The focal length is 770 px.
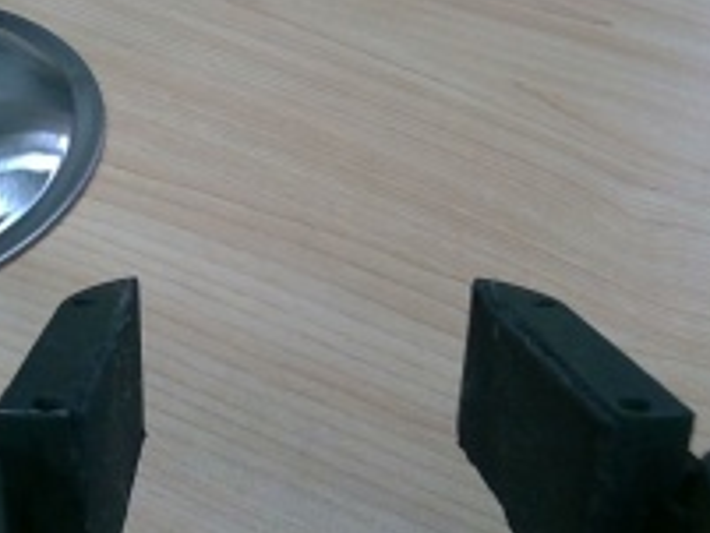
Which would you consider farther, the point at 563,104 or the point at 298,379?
the point at 563,104

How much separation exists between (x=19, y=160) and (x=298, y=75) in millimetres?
103

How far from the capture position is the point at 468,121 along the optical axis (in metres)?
0.270

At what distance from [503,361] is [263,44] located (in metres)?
0.216

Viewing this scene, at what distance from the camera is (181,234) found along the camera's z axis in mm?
219

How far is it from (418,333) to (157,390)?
71 millimetres

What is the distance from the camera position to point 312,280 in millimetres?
216

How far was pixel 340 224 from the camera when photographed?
23.1cm

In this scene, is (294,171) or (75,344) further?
(294,171)

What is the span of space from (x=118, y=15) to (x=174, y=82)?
46 mm

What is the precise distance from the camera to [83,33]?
0.272 meters

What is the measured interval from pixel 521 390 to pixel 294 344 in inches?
4.56

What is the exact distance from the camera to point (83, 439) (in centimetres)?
7.0

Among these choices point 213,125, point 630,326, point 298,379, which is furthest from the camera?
point 213,125

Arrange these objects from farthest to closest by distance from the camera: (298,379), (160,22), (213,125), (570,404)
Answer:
(160,22)
(213,125)
(298,379)
(570,404)

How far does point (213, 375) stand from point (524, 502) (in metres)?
0.113

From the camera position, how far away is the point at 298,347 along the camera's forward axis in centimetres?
20.0

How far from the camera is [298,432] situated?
18.5cm

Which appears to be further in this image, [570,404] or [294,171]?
[294,171]

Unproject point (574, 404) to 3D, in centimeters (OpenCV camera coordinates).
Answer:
(2.1, 1.4, 7.9)

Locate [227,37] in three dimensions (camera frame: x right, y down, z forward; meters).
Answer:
(-0.047, -0.085, 0.282)

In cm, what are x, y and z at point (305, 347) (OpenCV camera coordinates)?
(-1.3, 2.1, 20.1)

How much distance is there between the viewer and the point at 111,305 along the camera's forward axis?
9.4 cm
